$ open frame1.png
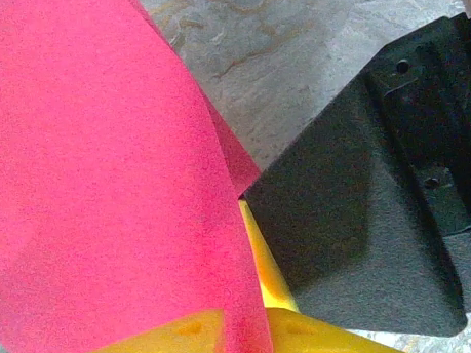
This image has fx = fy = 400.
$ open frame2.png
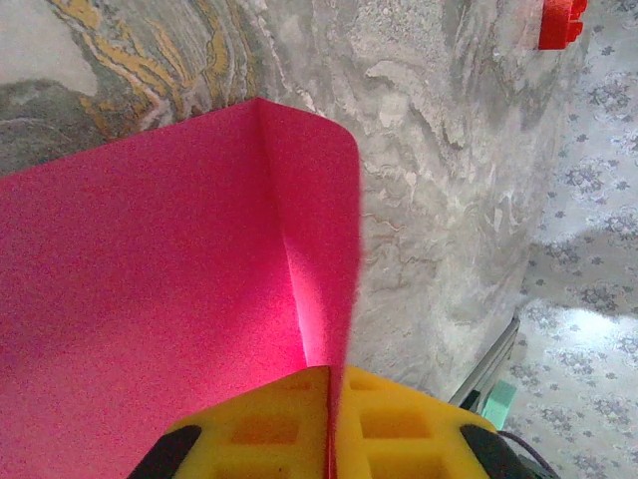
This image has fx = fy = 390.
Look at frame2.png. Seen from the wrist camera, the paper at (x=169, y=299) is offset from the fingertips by 4.2 centimeters left.
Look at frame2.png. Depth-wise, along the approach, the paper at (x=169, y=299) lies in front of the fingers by 1.7 centimeters.
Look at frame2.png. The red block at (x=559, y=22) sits 33.6 centimeters from the gripper's fingertips.
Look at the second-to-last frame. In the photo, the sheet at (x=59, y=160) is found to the left of the gripper.
